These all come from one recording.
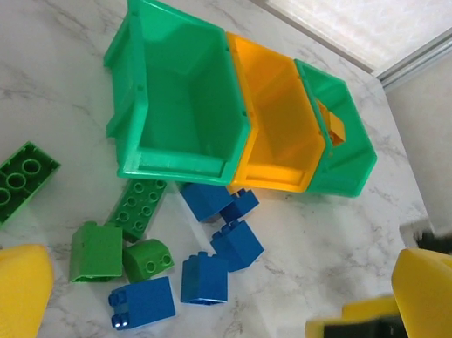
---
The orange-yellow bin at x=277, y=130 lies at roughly 47 cm from the camera.
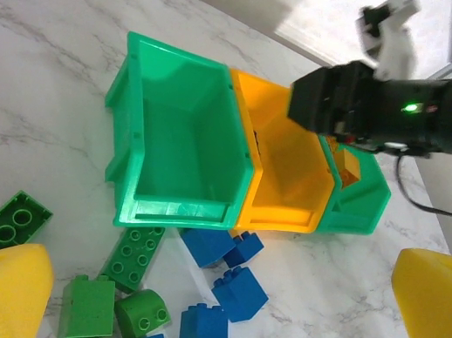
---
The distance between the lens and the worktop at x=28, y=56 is 34 cm.
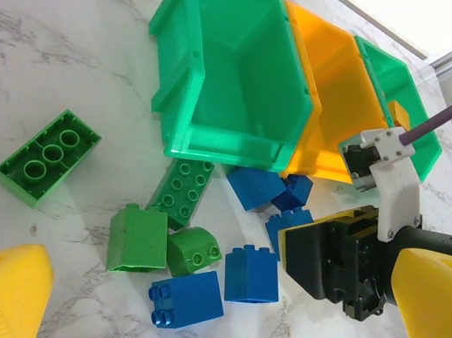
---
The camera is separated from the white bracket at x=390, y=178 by 22 cm.
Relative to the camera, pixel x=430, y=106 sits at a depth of 70 cm.
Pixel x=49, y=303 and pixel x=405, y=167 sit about 24 cm from each other.
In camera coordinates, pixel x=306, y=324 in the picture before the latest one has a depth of 39 cm.
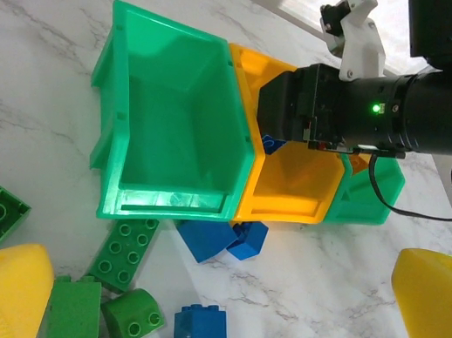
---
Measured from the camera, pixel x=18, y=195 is 26 cm away.
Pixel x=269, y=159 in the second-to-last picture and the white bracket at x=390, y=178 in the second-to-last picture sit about 11 cm from each other.
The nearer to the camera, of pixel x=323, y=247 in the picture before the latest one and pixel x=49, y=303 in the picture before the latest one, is pixel x=49, y=303 in the picture before the latest one.
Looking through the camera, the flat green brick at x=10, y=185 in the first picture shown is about 25 cm away.
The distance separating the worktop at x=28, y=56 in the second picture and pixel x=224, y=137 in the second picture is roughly 22 cm.
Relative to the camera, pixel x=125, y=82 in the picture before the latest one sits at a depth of 30 cm.
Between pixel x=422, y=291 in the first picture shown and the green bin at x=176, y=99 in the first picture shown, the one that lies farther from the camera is the green bin at x=176, y=99 in the first picture shown.
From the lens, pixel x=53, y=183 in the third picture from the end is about 30 cm away.
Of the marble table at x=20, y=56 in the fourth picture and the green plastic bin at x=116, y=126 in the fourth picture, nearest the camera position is the green plastic bin.
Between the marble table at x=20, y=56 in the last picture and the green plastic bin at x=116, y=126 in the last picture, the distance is 15 cm.
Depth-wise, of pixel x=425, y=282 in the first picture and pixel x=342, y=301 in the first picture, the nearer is pixel x=425, y=282 in the first picture.
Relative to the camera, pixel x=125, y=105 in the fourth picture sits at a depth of 24 cm.
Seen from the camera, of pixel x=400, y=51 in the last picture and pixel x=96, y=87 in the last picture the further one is pixel x=400, y=51 in the last picture.
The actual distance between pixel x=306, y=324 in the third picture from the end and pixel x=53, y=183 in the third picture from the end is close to 31 cm.
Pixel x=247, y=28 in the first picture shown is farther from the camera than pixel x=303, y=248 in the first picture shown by 14 cm.
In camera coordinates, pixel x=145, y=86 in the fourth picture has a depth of 36 cm.
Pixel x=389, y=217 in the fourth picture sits 53 cm from the camera.
